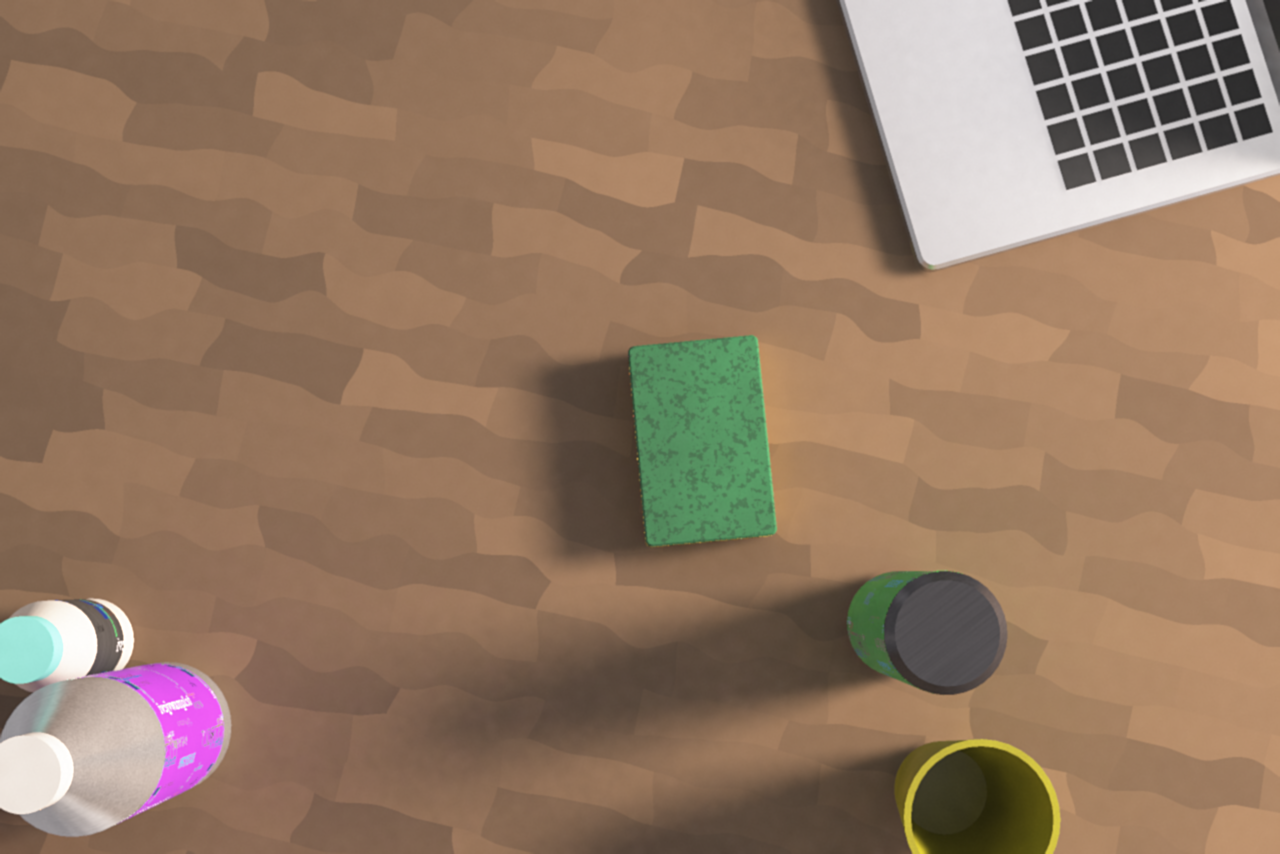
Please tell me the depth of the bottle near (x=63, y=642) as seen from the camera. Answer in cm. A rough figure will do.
75 centimeters.
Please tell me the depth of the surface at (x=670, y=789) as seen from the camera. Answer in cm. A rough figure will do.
82 centimeters.
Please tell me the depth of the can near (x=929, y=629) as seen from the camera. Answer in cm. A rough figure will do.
70 centimeters.
